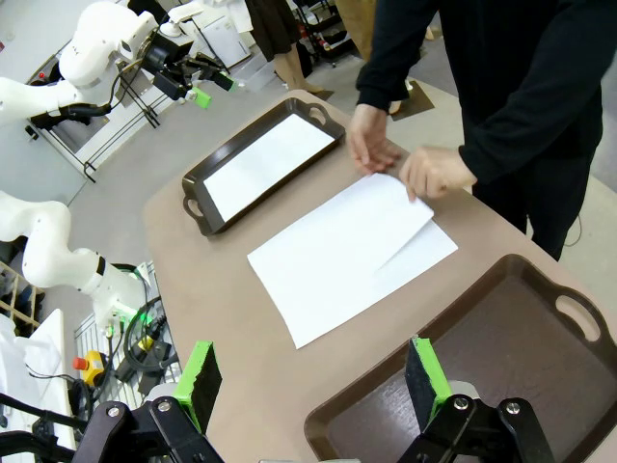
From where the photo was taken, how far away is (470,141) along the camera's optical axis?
1.440ft

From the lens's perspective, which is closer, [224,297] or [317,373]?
[317,373]

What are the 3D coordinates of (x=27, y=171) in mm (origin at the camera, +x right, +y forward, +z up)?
(-3766, 3481, 961)

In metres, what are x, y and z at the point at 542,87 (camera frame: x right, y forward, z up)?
(0.301, 0.348, 0.202)

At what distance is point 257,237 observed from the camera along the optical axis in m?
0.698

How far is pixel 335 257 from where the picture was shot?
1.953ft

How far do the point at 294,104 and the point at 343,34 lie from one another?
2.442m

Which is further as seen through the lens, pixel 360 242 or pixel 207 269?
pixel 207 269

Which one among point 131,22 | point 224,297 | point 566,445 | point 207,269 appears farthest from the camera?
point 207,269

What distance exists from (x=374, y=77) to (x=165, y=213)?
650mm

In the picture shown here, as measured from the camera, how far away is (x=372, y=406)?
0.429 meters

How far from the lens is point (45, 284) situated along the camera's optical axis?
0.667 meters

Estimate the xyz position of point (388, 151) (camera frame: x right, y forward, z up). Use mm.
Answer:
(155, 658, 179)

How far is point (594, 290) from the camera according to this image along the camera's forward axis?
106.9 cm

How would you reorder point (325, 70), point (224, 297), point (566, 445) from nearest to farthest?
point (566, 445) → point (224, 297) → point (325, 70)

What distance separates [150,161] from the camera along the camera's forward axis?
3.373 meters

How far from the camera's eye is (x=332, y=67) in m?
2.792

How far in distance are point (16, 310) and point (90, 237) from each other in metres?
1.187

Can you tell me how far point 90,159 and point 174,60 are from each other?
15.067 feet

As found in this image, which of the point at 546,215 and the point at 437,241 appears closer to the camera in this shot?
the point at 437,241

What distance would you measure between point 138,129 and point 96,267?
4079 millimetres

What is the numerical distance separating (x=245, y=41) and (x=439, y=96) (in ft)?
9.138

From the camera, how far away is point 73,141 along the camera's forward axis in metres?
3.781
